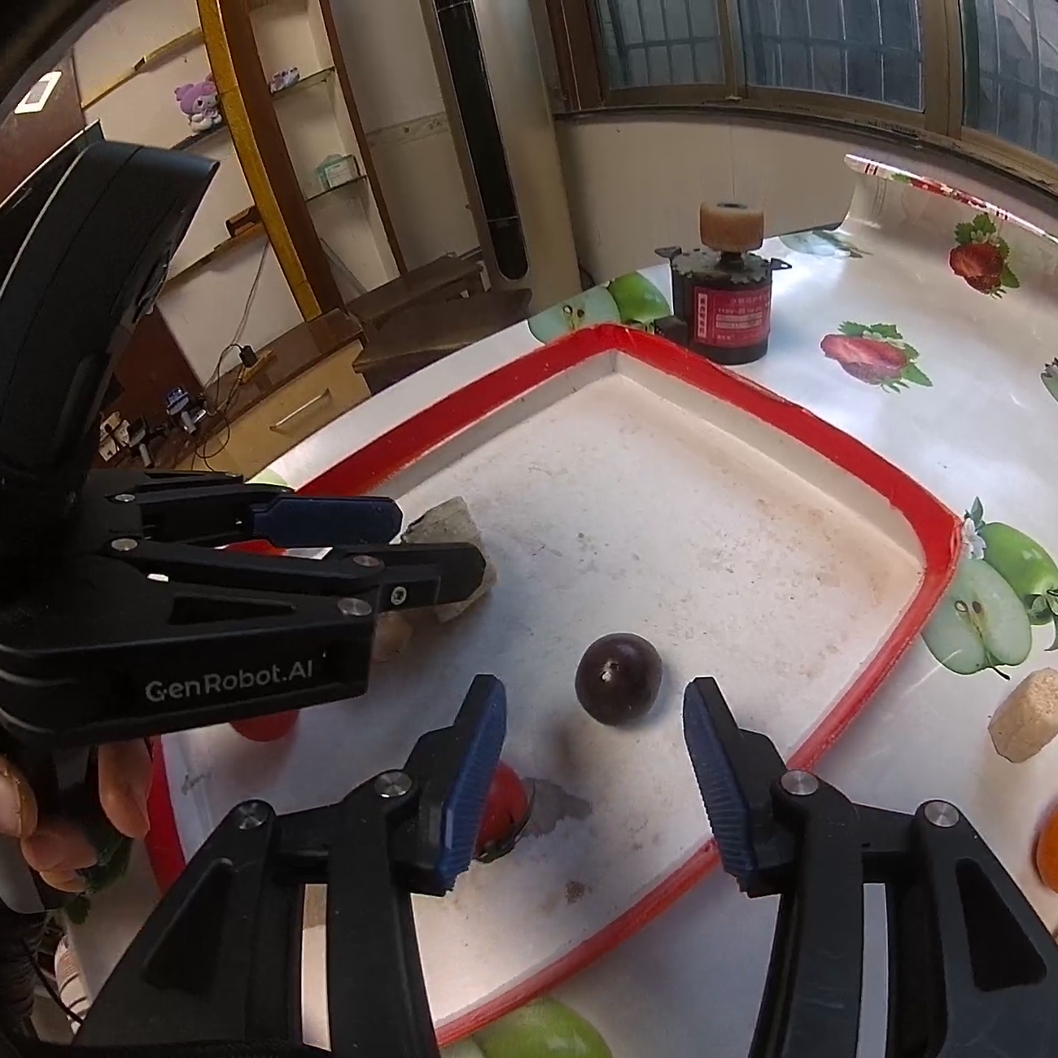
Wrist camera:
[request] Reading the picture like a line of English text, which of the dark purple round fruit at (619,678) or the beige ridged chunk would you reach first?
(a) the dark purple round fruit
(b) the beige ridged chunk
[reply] (b) the beige ridged chunk
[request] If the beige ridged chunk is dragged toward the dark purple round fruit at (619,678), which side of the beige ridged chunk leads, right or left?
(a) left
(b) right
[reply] (b) right
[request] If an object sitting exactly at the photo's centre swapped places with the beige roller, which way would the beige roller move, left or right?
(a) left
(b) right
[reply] (a) left
